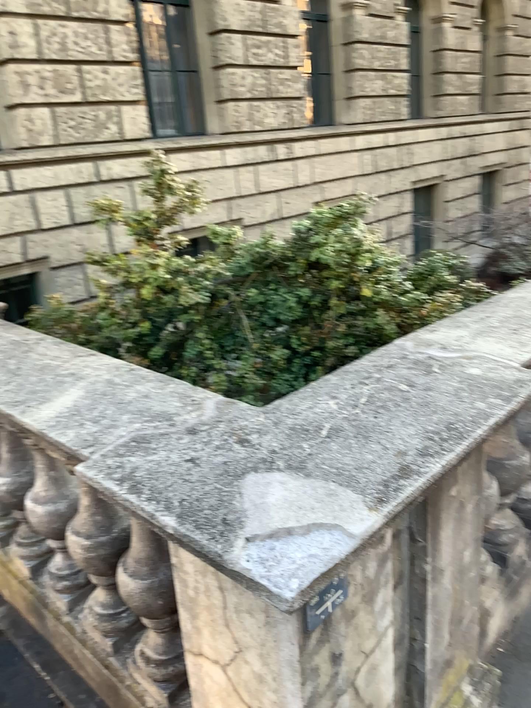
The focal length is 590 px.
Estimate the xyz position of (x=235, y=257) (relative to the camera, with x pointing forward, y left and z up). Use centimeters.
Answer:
(301, 15, 46)

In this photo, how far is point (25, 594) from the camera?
87.2 inches

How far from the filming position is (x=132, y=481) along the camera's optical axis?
3.38 feet

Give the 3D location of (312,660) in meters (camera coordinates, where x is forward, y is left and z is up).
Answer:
(1.03, -0.08, -0.55)

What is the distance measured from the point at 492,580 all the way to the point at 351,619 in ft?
2.96

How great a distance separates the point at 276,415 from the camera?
1.21 m

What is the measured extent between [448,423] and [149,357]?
1877mm

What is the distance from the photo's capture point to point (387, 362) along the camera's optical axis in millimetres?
1433

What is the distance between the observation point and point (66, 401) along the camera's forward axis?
1370 millimetres

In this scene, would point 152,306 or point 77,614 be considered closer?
point 77,614

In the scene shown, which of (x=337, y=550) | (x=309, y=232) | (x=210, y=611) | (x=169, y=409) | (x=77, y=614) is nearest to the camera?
(x=337, y=550)

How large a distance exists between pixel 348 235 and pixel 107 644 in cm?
185

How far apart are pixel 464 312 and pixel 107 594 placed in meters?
1.44

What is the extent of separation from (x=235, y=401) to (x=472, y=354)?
60 centimetres

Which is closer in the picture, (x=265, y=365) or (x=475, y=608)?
(x=475, y=608)

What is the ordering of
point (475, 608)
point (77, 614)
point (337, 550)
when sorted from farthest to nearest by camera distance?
point (77, 614) > point (475, 608) > point (337, 550)

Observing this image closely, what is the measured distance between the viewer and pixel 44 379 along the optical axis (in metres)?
1.51

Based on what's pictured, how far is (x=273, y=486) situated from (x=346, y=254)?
1.87m

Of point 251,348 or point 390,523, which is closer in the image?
point 390,523

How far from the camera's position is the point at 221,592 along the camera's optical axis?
1.09 meters

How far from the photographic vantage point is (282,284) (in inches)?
118

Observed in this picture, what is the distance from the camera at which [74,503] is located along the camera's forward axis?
1.88 metres

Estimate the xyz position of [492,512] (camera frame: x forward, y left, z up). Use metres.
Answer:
(1.97, -0.76, -0.55)
